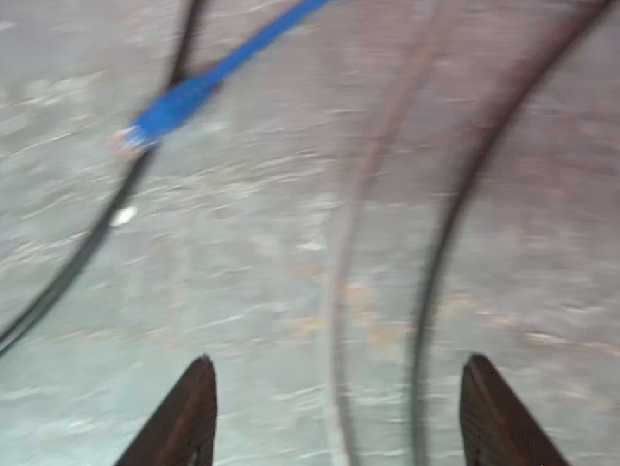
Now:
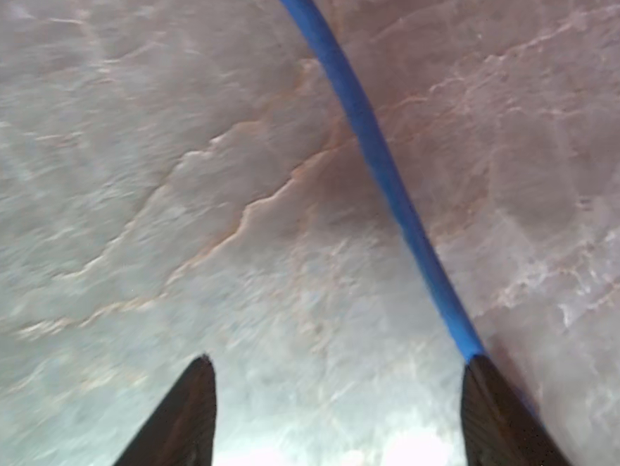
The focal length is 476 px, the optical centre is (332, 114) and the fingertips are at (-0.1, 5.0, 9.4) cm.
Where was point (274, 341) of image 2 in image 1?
out of view
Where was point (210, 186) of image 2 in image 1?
out of view
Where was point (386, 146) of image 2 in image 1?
out of view
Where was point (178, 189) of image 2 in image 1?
out of view
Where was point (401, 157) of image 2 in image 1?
out of view
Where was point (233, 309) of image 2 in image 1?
out of view
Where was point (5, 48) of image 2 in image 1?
[574, 148]
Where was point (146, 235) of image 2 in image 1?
out of view
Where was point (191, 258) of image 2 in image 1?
out of view
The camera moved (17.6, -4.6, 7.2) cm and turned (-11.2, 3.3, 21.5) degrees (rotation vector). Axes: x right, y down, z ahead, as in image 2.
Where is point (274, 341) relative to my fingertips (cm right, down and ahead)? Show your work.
Match in image 1: out of view, so can't triangulate
Depth ≈ 13.6 cm
Right of the camera ≈ -1.6 cm
Down from the camera ≈ 6.1 cm
Offset = (right, down, depth) - fingertips = (-1.6, 6.1, 13.6) - (-0.1, 5.0, 9.4) = (-1.5, 1.1, 4.2) cm
Would closing now pinch that exact spot? no
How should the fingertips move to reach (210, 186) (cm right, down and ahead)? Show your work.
Match in image 1: out of view, so can't triangulate
Depth ≈ 13.6 cm
Right of the camera ≈ -3.5 cm
Down from the camera ≈ 1.9 cm
Offset = (right, down, depth) - fingertips = (-3.5, 1.9, 13.6) - (-0.1, 5.0, 9.4) = (-3.4, -3.1, 4.2) cm
Would closing now pinch that exact spot? no
